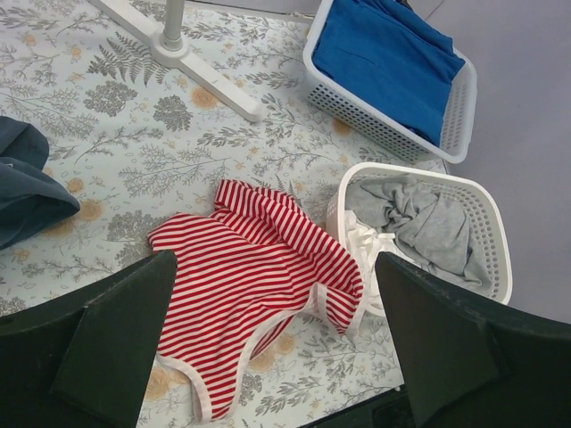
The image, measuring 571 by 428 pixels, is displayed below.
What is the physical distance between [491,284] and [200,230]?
494 millimetres

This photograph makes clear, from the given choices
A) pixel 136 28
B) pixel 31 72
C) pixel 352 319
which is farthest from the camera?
pixel 136 28

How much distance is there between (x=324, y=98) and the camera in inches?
24.09

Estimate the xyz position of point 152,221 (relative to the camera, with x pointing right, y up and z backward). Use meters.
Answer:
(-0.178, -0.006, -0.491)

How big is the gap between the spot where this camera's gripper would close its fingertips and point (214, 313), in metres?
0.334

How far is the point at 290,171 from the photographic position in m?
0.600

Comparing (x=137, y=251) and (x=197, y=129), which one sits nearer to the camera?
(x=137, y=251)

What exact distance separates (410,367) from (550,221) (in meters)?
0.693

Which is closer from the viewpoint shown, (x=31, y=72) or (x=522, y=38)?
(x=31, y=72)

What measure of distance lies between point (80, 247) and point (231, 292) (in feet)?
0.666

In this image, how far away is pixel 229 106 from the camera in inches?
23.03

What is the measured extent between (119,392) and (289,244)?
39.8cm

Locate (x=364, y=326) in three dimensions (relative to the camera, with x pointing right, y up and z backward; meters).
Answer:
(0.142, -0.181, -0.578)

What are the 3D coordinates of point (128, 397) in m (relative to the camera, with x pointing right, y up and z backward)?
(-0.046, -0.055, -0.105)

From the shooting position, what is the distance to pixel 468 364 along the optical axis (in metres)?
0.078

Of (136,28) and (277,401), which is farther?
(136,28)

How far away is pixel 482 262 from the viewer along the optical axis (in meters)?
0.603

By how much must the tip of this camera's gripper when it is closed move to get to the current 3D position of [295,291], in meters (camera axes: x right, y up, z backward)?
(0.025, -0.084, -0.333)

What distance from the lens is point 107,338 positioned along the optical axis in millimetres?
92

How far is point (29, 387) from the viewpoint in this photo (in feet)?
0.209

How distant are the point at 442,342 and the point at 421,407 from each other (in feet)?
0.092

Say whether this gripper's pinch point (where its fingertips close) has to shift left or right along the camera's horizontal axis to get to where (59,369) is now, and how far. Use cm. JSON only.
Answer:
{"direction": "left", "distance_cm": 4.4}

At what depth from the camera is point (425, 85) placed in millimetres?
673

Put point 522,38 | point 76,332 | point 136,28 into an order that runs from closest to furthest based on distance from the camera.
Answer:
point 76,332
point 136,28
point 522,38

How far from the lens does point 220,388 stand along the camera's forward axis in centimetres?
43.8

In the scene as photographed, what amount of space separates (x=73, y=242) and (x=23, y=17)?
13.29 inches

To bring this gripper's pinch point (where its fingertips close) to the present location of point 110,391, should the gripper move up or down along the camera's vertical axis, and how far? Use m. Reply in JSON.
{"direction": "down", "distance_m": 0.029}
